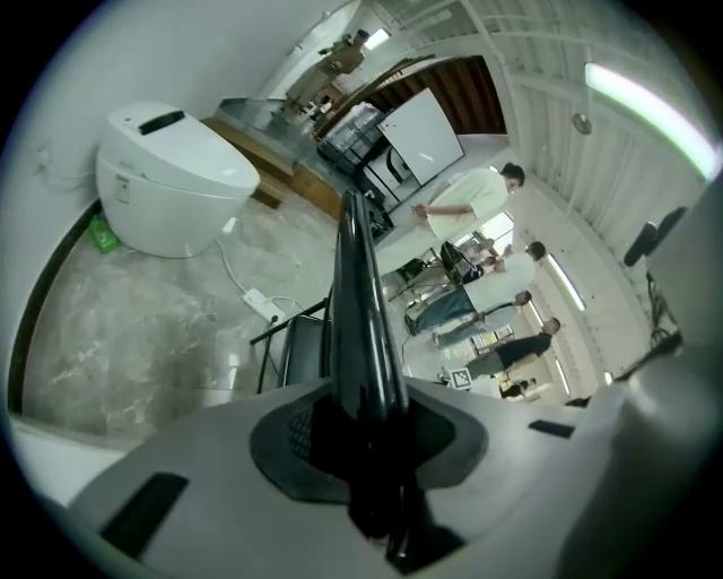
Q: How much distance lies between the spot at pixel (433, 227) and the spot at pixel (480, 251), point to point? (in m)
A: 1.84 meters.
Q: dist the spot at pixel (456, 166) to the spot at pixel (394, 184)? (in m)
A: 1.08 meters.
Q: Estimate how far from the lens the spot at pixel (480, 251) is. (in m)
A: 2.42 meters.
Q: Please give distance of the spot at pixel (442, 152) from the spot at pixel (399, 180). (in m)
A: 0.87 meters.
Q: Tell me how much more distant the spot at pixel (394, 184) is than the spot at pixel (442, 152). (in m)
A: 0.70 meters.
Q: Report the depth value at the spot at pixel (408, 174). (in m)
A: 2.61 meters.
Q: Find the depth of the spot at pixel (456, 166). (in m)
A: 2.13 meters.
